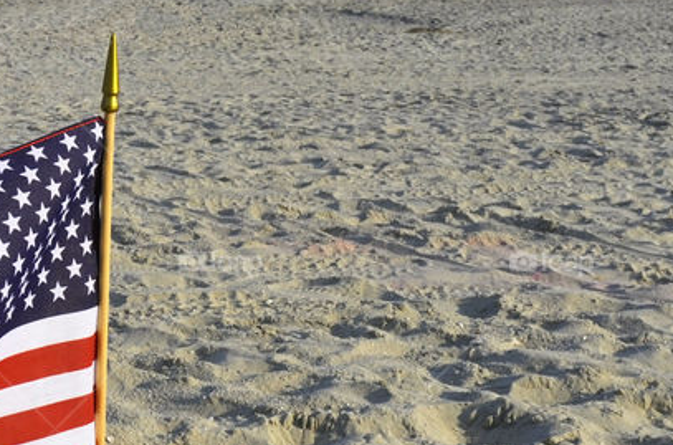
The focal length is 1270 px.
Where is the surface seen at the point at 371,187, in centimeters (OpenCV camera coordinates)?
(21, -21, 808)

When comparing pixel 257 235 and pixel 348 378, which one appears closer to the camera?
pixel 348 378

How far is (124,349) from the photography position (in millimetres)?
4918

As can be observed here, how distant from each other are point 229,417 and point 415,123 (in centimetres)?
669

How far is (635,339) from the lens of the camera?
17.3 ft

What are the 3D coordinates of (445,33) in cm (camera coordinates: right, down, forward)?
(155, -272, 1892)

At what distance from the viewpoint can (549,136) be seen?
10.1 m

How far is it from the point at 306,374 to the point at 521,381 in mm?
777

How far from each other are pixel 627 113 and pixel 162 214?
5.36 meters

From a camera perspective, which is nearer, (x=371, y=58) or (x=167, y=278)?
(x=167, y=278)

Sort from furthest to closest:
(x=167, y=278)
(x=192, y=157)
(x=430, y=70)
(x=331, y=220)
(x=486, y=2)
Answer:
1. (x=486, y=2)
2. (x=430, y=70)
3. (x=192, y=157)
4. (x=331, y=220)
5. (x=167, y=278)

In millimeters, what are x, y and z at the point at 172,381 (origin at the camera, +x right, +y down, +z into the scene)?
(-599, 582, 4620)

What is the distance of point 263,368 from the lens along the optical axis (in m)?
4.79

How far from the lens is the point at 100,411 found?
102 inches

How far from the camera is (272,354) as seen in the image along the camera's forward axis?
4.93 metres

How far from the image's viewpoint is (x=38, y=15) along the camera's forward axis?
20.9 meters

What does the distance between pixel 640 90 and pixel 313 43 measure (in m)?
5.66

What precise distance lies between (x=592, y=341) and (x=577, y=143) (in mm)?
4818

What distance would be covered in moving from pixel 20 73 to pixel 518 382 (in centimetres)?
1043

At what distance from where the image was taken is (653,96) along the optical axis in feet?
41.0

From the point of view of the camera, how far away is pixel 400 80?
13893 mm

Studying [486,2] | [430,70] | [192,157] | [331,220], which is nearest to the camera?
[331,220]

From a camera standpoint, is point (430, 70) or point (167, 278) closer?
point (167, 278)
